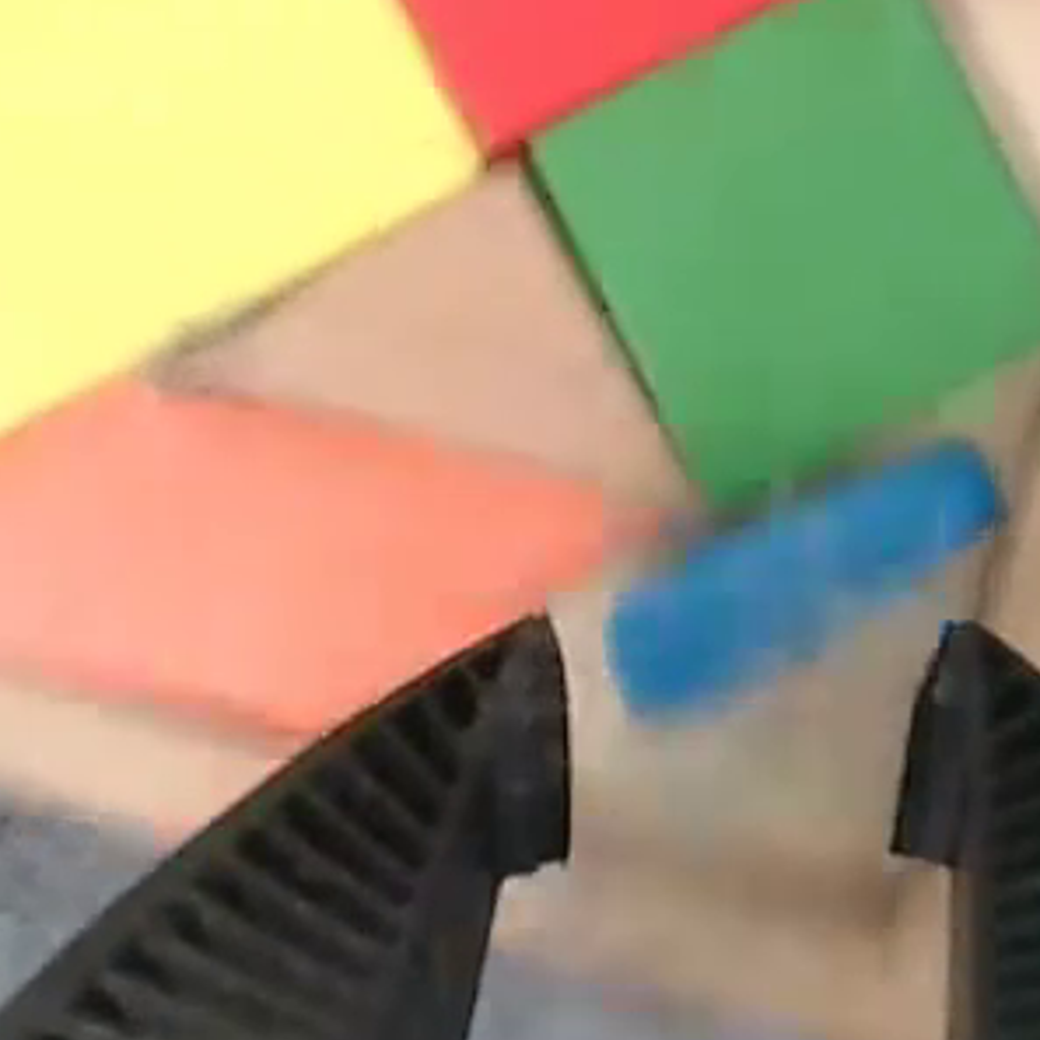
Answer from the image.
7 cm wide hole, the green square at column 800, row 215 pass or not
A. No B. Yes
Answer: B
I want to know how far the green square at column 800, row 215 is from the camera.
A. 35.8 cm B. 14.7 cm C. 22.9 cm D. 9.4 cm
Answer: B
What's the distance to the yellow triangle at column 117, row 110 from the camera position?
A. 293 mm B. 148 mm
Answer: B
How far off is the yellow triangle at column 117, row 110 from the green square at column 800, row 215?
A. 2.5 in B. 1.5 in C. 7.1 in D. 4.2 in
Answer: A
